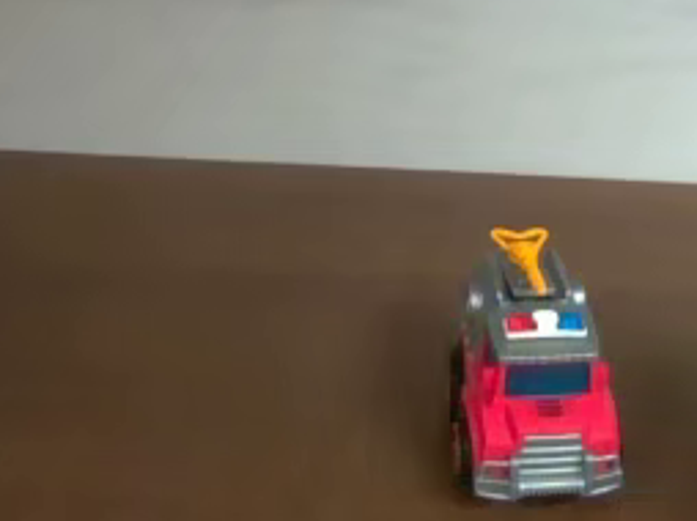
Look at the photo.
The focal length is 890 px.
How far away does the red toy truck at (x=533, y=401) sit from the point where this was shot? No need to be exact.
34 centimeters.

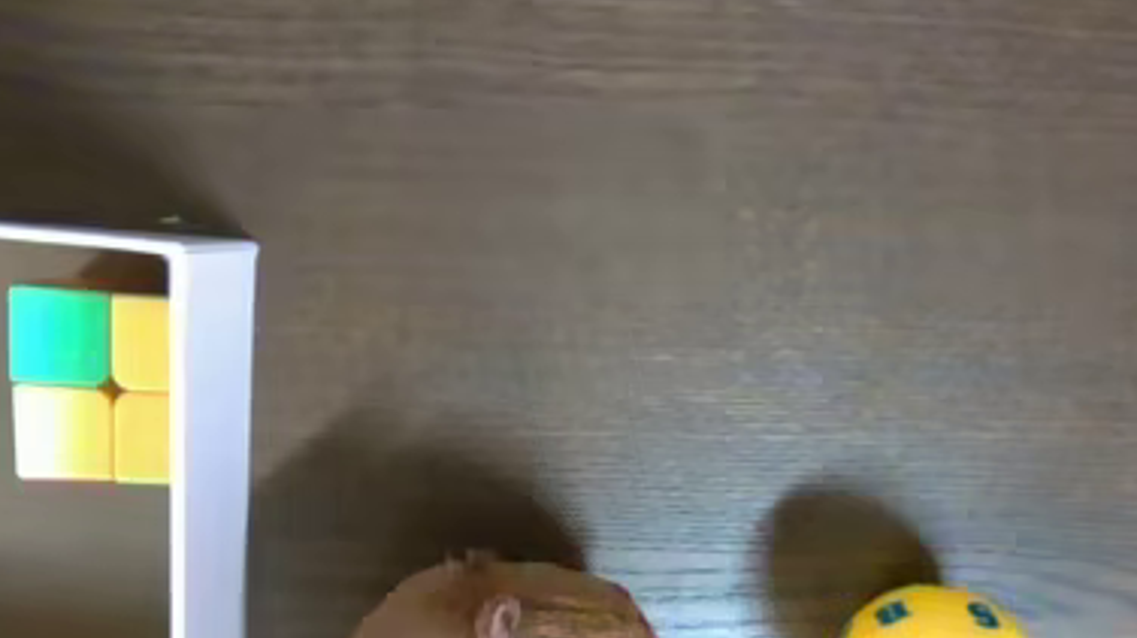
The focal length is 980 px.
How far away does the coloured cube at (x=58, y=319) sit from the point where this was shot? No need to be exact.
25 centimeters.

